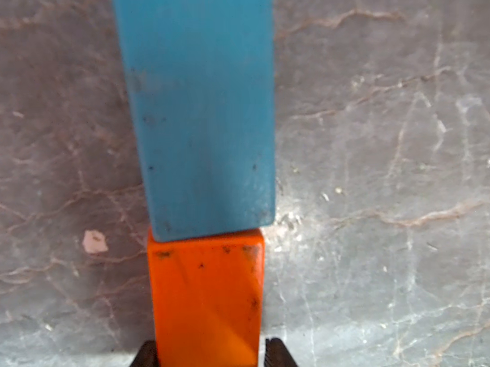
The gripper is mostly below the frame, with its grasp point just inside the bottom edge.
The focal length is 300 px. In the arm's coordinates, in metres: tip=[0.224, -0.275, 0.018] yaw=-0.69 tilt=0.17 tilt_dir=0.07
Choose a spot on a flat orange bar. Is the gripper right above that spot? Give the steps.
Flat orange bar: pixel (207, 299)
Spot straight below the gripper: (213, 354)
Error right in the image ≈ -0.003 m
Error up in the image ≈ 0.027 m
Image right, in the arm's axes = (cos(yaw), sin(yaw)) = (cos(-0.69), sin(-0.69)) = (0.771, -0.637)
Image up, in the arm's axes = (-sin(yaw), cos(yaw)) = (0.637, 0.771)
Move = error right × image right + error up × image up = -0.003 × (0.771, -0.637) + 0.027 × (0.637, 0.771) = (0.015, 0.023) m
Target = tip + move = (0.224, -0.275) + (0.015, 0.023) = (0.239, -0.252) m
Length of the move = √(0.015² + 0.023²) = 0.027 m
Lined up (within 0.02 m)? 0.027 ≥ 0.02, so no
